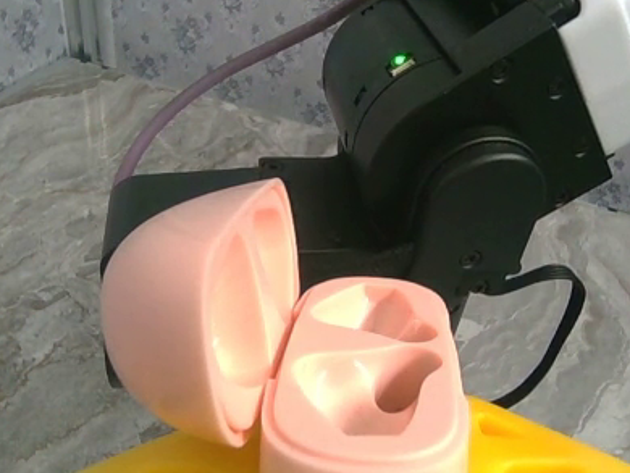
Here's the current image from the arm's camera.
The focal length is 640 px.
[request] Can you tell how far point (394, 199) is from the camera? Answer in cm. Number only.
[reply] 16
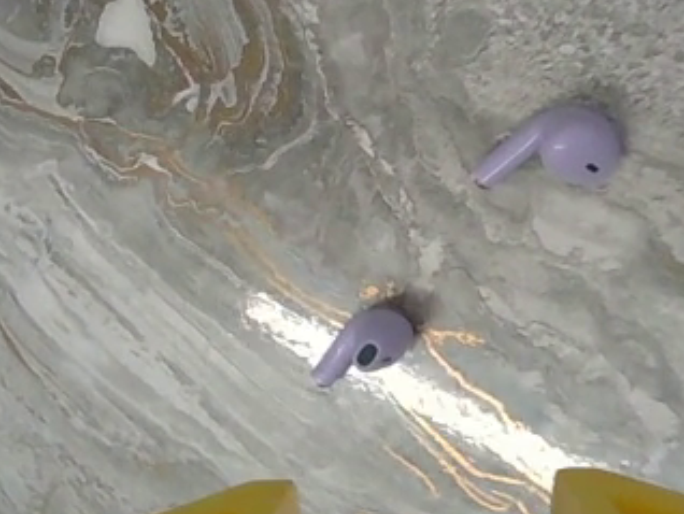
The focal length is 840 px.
[request] Can you tell how far point (381, 353) is from the camera? Answer in cm. Number only.
[reply] 19
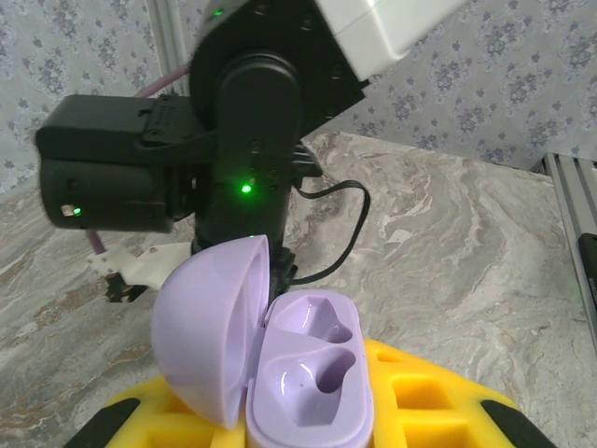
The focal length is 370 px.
[request] Can you tell how far point (344, 345) is from the camera? Answer in cm. Number only.
[reply] 7
